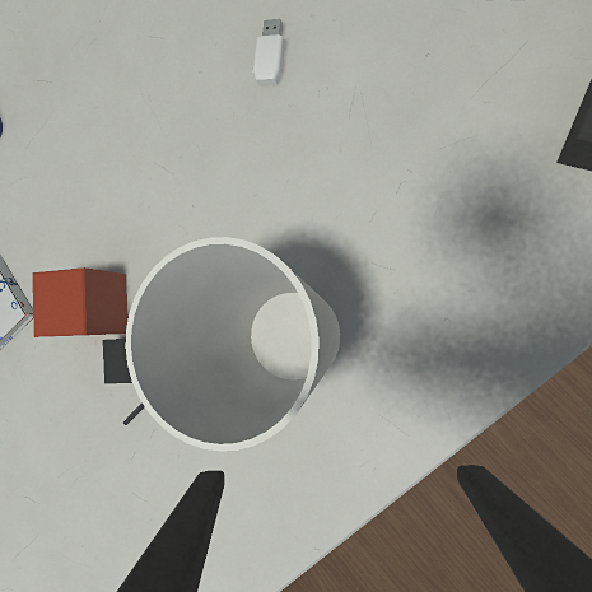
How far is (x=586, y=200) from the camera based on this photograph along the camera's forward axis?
0.250 meters

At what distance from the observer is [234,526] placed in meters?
0.298

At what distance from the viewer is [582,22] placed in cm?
25.7

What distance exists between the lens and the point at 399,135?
282 millimetres

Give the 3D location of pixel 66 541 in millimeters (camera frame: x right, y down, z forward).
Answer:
(-184, 196, 338)

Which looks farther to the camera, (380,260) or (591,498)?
(591,498)

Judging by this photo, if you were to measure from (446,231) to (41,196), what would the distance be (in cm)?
31.7

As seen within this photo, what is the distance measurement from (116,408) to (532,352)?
28.8 centimetres

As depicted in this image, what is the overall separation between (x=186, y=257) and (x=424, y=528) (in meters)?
1.010

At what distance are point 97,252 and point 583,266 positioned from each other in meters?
0.329

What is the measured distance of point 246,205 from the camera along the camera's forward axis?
309 millimetres

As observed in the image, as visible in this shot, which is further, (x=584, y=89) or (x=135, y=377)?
(x=584, y=89)

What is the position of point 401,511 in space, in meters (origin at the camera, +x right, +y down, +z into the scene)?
(0.241, 0.495, 0.995)

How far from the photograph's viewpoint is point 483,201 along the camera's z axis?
0.265m

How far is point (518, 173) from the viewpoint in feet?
0.855

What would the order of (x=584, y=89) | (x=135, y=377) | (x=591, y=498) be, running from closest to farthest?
(x=135, y=377) < (x=584, y=89) < (x=591, y=498)

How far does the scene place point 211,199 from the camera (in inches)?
12.49
